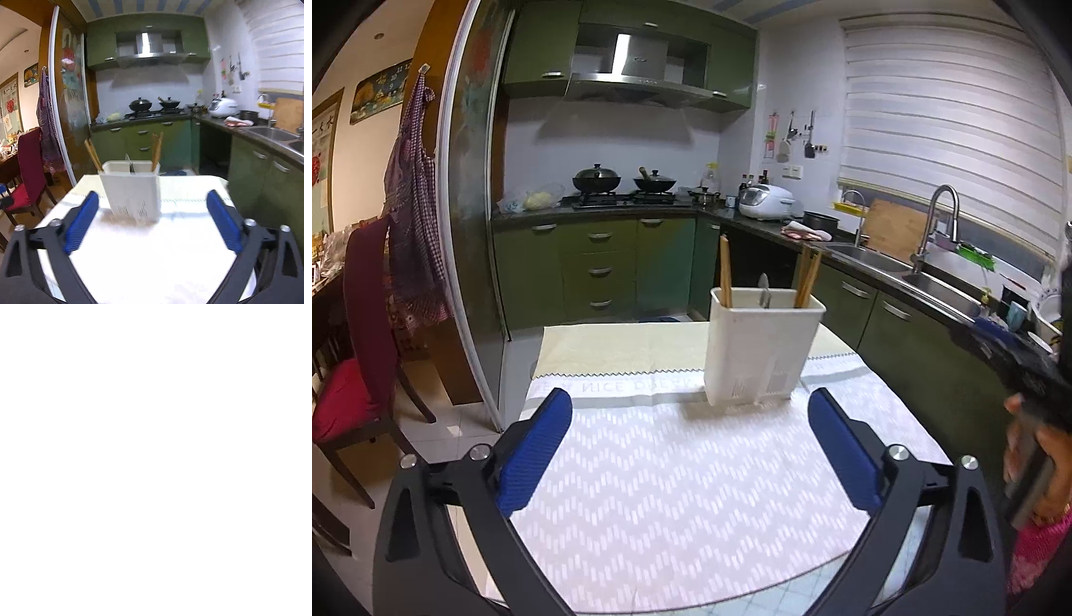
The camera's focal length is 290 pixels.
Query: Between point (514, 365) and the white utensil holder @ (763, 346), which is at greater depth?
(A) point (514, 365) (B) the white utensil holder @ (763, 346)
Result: A
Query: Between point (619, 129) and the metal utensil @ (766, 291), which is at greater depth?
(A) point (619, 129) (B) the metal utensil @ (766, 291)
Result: A
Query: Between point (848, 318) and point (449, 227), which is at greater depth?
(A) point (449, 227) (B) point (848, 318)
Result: B
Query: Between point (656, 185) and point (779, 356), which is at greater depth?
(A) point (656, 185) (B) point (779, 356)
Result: A
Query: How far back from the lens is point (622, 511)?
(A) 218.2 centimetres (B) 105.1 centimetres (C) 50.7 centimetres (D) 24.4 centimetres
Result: D
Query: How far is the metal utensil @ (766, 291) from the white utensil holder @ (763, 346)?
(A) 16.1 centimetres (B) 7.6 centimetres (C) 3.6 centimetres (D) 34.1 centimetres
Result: B
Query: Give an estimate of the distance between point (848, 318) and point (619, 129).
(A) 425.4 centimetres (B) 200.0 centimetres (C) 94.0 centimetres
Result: B
